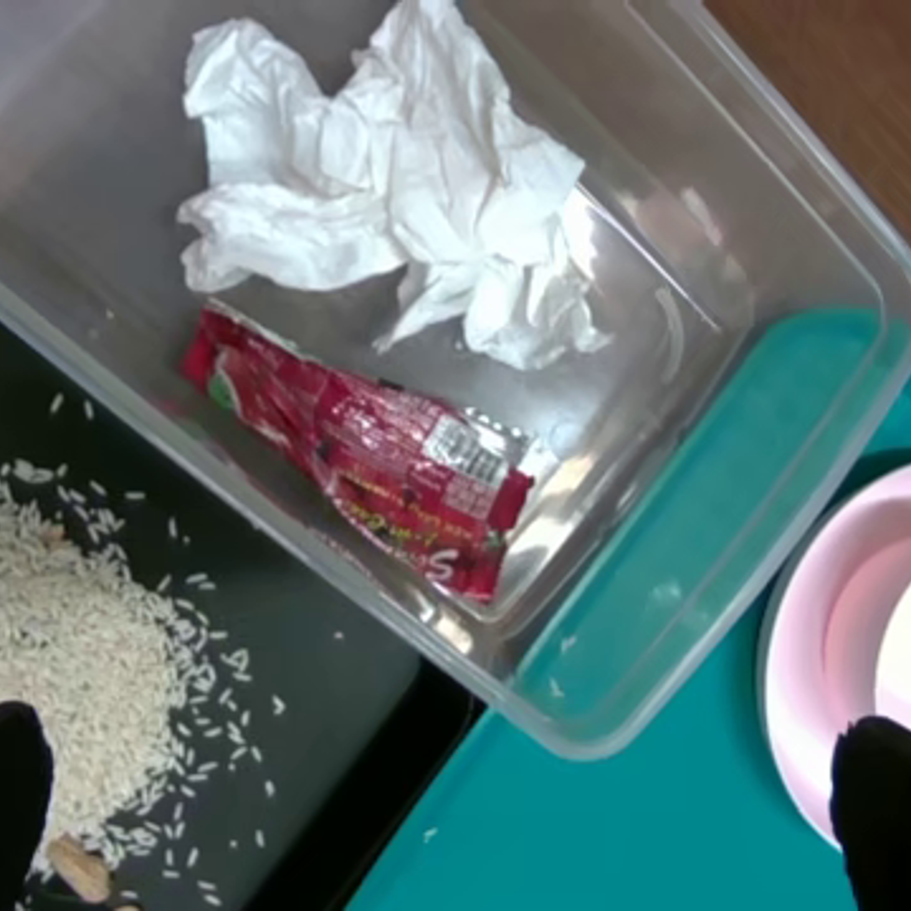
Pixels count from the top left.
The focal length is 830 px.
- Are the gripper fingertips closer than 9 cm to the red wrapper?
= no
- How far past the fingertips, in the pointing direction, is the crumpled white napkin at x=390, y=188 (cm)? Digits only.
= 20
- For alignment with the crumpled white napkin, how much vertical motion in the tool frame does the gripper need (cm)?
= up by 3
